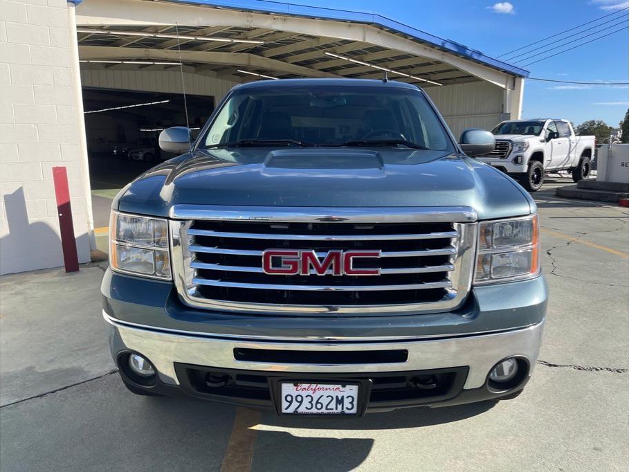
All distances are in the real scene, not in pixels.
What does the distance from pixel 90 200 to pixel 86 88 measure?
58.2 ft

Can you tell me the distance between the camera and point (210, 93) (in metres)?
24.9

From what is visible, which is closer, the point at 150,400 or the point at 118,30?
the point at 150,400

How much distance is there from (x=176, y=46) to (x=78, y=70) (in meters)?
11.5

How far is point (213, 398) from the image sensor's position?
6.84 feet

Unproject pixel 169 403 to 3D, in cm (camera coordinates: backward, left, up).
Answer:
(-283, 87, -100)

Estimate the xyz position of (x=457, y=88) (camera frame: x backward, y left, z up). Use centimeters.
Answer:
(-2443, -740, 760)

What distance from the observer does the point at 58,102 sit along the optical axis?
5581 millimetres

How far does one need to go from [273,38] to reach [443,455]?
1570 cm

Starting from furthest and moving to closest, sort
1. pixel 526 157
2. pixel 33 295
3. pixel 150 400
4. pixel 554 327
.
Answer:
pixel 526 157, pixel 33 295, pixel 554 327, pixel 150 400

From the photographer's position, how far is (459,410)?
8.69 ft

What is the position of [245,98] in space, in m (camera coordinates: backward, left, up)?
(-3.62, 0.52, 1.05)

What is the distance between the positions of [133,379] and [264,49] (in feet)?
59.9

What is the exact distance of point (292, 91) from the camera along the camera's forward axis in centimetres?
361

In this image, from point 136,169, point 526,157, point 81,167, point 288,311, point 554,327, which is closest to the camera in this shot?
point 288,311

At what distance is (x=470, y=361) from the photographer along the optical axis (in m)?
1.98

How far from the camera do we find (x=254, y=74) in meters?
23.2

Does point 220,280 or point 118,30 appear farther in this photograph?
point 118,30

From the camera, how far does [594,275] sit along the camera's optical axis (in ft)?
17.5

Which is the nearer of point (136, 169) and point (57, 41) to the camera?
point (57, 41)

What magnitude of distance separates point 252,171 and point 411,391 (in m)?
1.22

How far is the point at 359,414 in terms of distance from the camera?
6.45ft

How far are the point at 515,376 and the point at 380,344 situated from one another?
0.72 meters
